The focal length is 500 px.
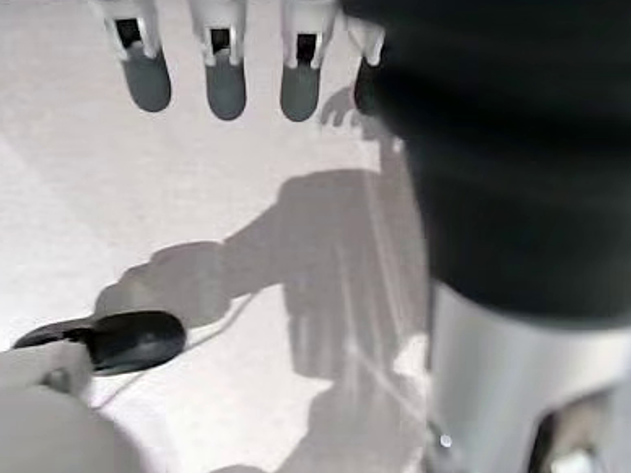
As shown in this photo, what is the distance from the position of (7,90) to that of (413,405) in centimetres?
58.7

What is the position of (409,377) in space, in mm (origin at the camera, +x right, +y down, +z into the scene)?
(109, 168, 588)

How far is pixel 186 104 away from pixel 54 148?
0.521 feet

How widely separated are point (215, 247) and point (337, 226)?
152mm

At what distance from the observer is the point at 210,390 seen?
52.2cm

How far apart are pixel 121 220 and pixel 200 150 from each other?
0.12 m

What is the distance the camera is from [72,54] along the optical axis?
575mm

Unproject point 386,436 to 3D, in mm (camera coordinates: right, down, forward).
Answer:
(80, 229, 563)

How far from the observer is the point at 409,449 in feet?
1.86

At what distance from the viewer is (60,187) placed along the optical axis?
1.757ft

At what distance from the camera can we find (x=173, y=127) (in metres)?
0.59

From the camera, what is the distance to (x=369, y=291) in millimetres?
602

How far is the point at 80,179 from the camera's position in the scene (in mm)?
543

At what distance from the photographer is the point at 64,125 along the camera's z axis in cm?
55.3

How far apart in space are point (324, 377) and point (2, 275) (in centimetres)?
36.8

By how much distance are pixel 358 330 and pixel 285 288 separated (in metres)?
0.10

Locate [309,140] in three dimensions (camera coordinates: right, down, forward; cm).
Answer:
(-0.8, -11.8, 63.4)

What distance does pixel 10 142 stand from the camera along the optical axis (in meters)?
0.53
